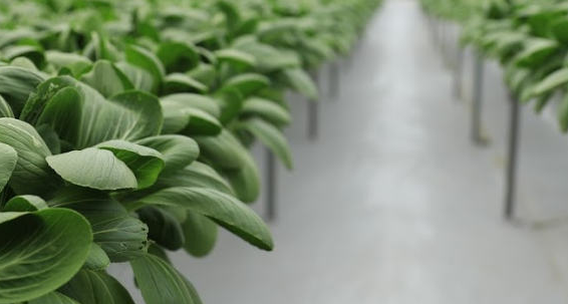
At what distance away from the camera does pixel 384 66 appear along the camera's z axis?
8.94 meters

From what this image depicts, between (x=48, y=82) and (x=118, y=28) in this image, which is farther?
(x=118, y=28)

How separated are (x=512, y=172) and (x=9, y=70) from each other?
267cm

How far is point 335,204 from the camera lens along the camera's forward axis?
4021 mm

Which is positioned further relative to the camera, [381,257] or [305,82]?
[381,257]

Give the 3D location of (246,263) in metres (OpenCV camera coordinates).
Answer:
(-0.14, 0.41, 3.29)

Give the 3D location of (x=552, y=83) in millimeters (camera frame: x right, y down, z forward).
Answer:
(608, -154, 1927)

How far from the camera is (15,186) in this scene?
1.09 meters

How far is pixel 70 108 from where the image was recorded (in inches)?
50.2

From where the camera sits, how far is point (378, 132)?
5572mm

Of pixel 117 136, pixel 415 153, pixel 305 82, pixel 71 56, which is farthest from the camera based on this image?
pixel 415 153

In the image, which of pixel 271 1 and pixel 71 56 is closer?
pixel 71 56

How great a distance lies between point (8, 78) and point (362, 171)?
3.32 meters

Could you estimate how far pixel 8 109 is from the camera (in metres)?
1.30

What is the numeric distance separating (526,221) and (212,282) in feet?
4.74

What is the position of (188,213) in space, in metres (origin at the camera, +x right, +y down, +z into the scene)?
(-0.15, 0.09, 1.39)

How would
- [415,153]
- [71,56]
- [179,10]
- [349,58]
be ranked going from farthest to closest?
[349,58] → [415,153] → [179,10] → [71,56]

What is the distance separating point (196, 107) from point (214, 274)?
1.71m

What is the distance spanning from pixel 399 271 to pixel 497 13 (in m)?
1.28

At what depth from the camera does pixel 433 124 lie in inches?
230

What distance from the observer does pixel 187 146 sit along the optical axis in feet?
4.05

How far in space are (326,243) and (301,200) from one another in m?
0.61

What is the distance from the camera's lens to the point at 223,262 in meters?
3.33
